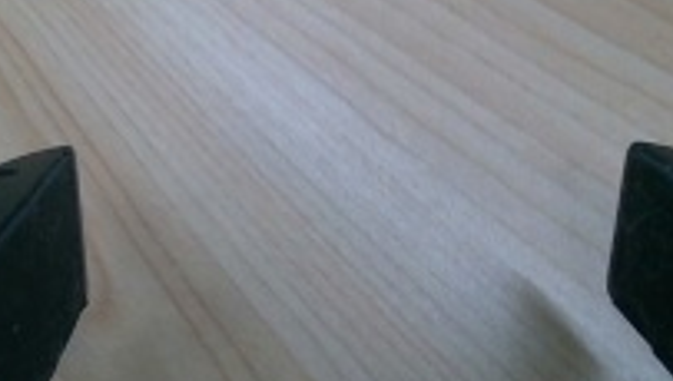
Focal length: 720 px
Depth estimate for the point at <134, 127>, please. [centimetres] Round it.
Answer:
Approximately 13 cm.
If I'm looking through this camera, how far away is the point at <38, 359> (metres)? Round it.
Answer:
Approximately 0.08 m.
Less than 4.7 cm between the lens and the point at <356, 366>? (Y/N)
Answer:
N.
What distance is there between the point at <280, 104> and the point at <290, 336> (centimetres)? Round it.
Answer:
Approximately 4 cm.
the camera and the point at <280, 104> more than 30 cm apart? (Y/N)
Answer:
N.
